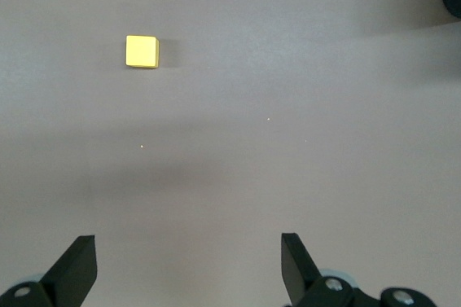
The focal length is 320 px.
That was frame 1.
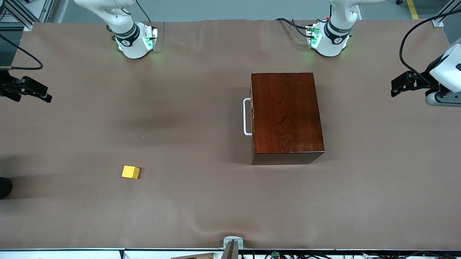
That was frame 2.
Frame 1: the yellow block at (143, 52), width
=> about 5.6 centimeters
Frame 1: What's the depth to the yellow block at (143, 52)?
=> about 53.2 centimeters
